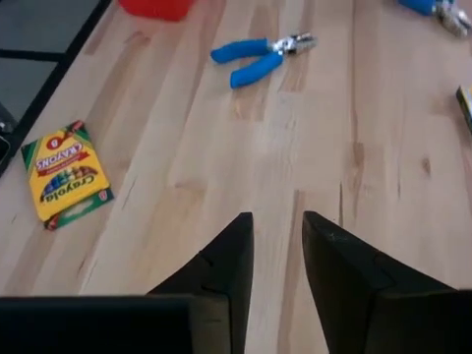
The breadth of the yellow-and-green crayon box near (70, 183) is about 7 centimetres.
